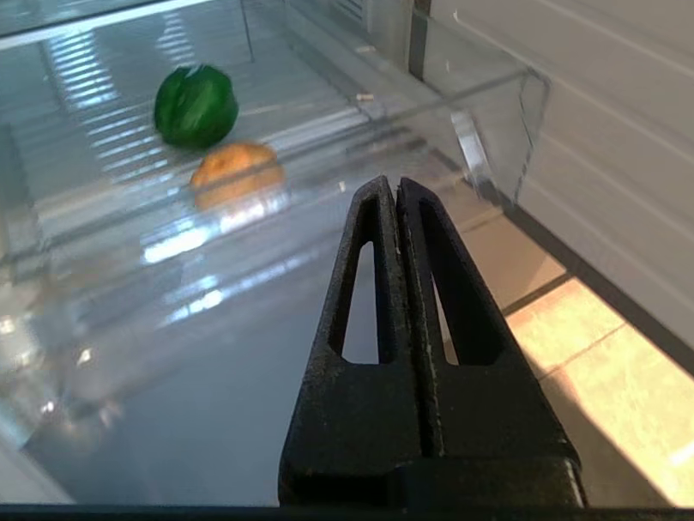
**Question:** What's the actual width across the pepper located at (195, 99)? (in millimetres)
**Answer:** 82 mm

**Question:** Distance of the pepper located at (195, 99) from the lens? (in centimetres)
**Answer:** 55.4 cm

